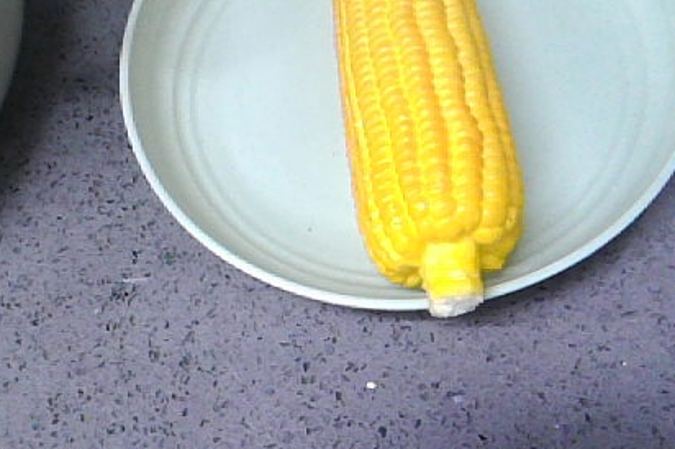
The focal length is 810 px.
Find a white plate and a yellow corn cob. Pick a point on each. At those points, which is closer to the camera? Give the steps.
White plate: pixel (595, 30), depth ~ 28.6 cm
Yellow corn cob: pixel (439, 194), depth ~ 22.0 cm
Compare the depths: 22.0 < 28.6
Closer to the camera: yellow corn cob
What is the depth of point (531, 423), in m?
0.249
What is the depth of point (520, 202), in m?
0.231
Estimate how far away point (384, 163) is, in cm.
23.3
